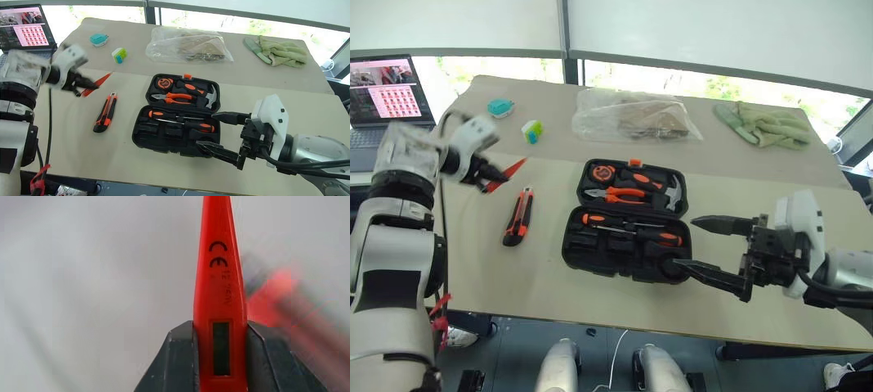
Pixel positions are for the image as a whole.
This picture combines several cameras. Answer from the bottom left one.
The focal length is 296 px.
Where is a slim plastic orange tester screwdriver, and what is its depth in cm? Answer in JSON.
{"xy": [219, 323], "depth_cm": 8.7}
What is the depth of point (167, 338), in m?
0.084
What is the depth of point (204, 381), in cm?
8.8
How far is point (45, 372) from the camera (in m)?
0.159
